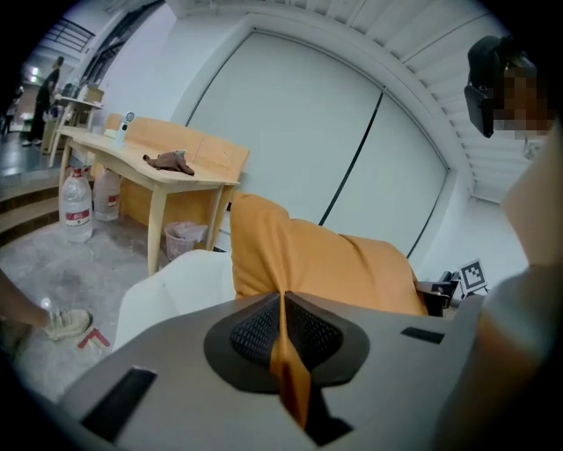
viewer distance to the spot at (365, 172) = 121.3 cm
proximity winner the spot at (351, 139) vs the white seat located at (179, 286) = the white seat located at (179, 286)
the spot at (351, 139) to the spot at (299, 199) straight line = 83.9 cm
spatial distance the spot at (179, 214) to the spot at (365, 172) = 186.7 cm
